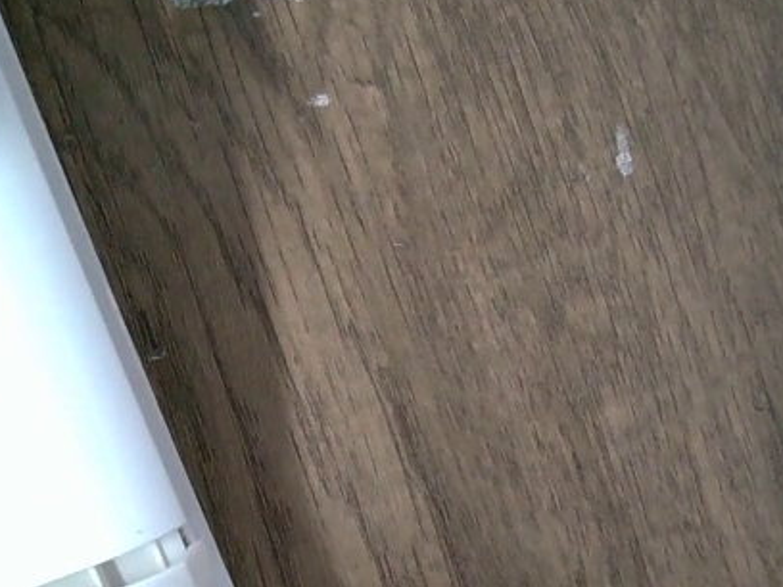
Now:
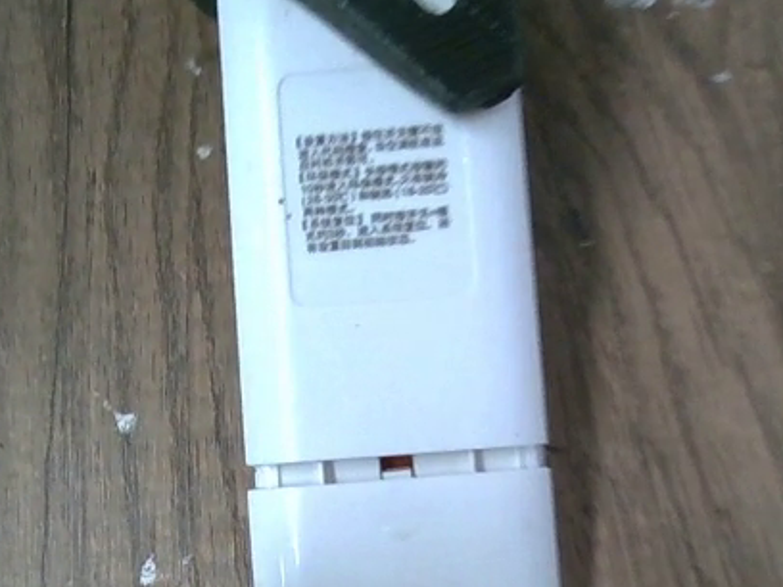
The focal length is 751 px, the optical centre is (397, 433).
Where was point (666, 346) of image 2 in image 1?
[263, 482]
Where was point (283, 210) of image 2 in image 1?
out of view
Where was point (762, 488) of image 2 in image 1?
out of view
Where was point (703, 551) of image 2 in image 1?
out of view
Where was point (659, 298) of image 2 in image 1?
[251, 419]
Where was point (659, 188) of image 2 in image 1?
[246, 267]
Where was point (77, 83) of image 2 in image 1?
out of view
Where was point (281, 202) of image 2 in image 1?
out of view
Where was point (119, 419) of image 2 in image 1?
out of view
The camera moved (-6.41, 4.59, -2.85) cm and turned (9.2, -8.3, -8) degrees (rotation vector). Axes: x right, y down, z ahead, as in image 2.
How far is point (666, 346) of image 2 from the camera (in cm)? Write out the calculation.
In image 1: (263, 482)
Lens distortion: small
Without the rotation = (263, 482) rotated by (-9.2, 8.3, 8) degrees = (357, 592)
Shift in x = 357 - 666 = -309 px
Pixels from centre = 357 - 397 = -40 px
Depth = (focal length · move right - pixels from centre · move ahead) / shift = (751 · (-6.41) - (-40) · (-2.85)) / (-309) = (-4813.91 - 114) / (-309) = -4927.91 / (-309) = 15.9 cm
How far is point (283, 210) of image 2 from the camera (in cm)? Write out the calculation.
In image 1: out of view, so can't triangulate
Depth ≈ 12.9 cm
